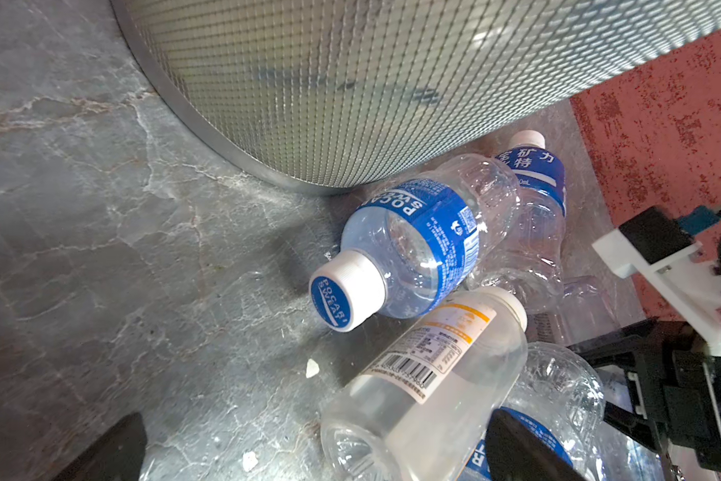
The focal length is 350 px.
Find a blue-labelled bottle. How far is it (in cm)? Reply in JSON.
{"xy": [419, 233], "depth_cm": 16.2}
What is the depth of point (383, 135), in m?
0.144
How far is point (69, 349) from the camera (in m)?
0.127
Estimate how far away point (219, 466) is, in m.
0.146
